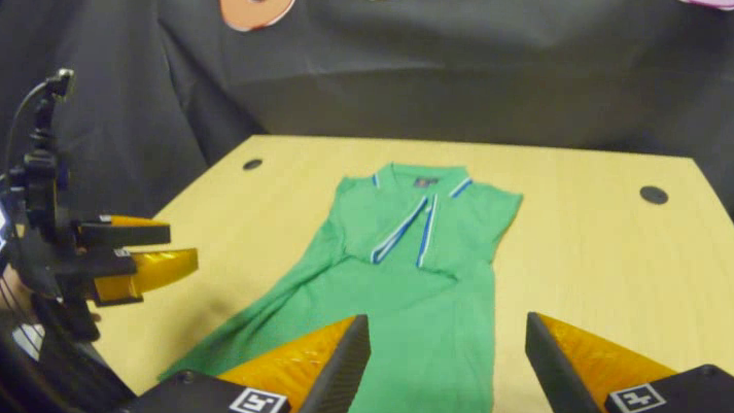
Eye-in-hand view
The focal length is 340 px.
Q: Please identify which of the spot at pixel (386, 371) and the spot at pixel (202, 144) is nearest the camera.
a. the spot at pixel (202, 144)
b. the spot at pixel (386, 371)
A: b.
Q: Please identify which of the tabletop at (625, 282) and the spot at pixel (348, 1) is nearest the camera.
a. the tabletop at (625, 282)
b. the spot at pixel (348, 1)
A: a.
Q: Please identify which of the spot at pixel (277, 364) and the spot at pixel (450, 205) is nearest the camera.
a. the spot at pixel (277, 364)
b. the spot at pixel (450, 205)
A: a.
Q: Please identify which of the spot at pixel (582, 65) and the spot at pixel (362, 119) is nearest the camera.
a. the spot at pixel (582, 65)
b. the spot at pixel (362, 119)
A: a.
